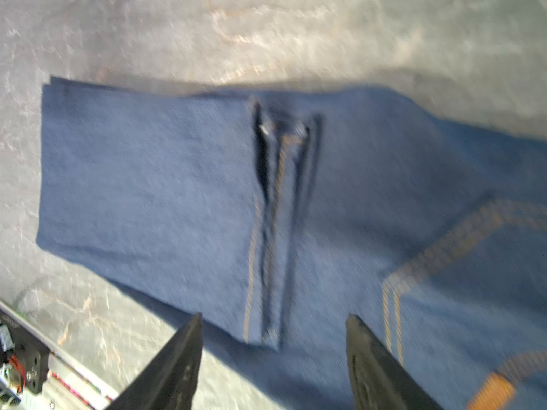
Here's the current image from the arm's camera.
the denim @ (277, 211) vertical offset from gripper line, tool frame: 1.0 cm up.
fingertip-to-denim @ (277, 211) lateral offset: 0.6 cm right.
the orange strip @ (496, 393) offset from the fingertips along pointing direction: 0.6 cm.
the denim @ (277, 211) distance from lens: 15.6 cm.
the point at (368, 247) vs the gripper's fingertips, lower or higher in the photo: Higher.
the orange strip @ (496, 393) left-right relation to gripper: Right.
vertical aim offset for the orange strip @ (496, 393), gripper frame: 6.4 cm down.
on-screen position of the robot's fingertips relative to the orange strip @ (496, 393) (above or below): Above.
